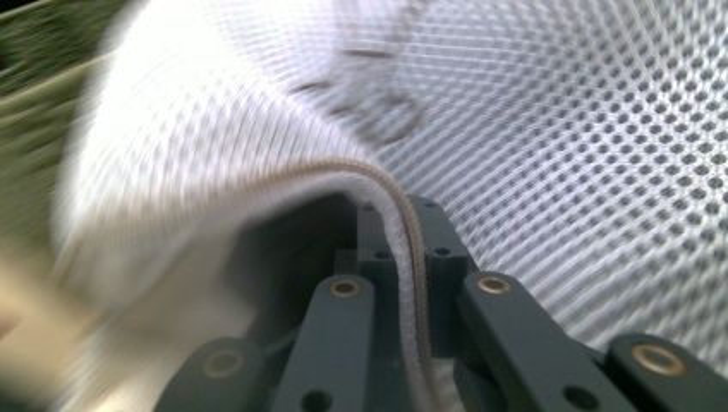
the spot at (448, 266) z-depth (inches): 3.0
